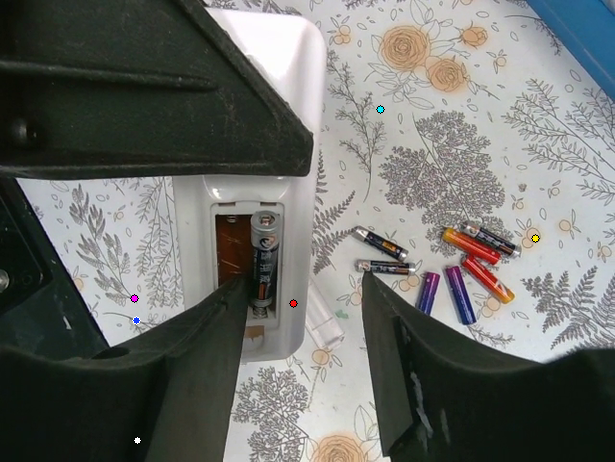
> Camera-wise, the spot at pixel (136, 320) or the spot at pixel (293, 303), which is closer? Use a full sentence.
Between the spot at pixel (293, 303) and the spot at pixel (136, 320), the nearer to the camera turns out to be the spot at pixel (293, 303).
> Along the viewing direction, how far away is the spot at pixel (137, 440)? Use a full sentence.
By my estimate, the spot at pixel (137, 440) is 6.1 centimeters from the camera.
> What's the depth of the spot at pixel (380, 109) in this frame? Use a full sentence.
From the viewpoint of this photo, the spot at pixel (380, 109) is 30.2 centimeters away.
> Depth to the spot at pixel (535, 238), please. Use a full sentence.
The camera's distance to the spot at pixel (535, 238) comes out to 28.1 centimeters.
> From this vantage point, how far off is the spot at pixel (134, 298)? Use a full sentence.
The camera is separated from the spot at pixel (134, 298) by 30.6 centimeters.
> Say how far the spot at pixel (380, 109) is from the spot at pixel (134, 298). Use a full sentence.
The Euclidean distance from the spot at pixel (380, 109) to the spot at pixel (134, 298) measures 25.1 centimeters.
